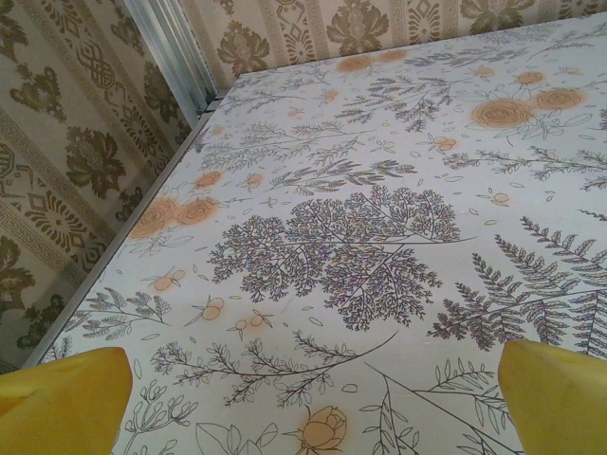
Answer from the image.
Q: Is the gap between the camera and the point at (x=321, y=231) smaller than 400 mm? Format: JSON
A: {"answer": true}
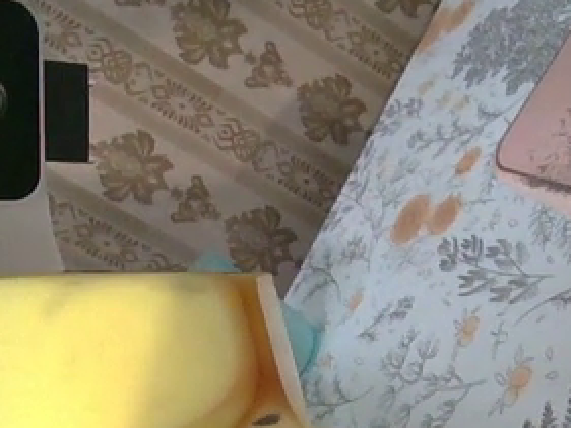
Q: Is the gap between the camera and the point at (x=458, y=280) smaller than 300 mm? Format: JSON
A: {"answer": false}
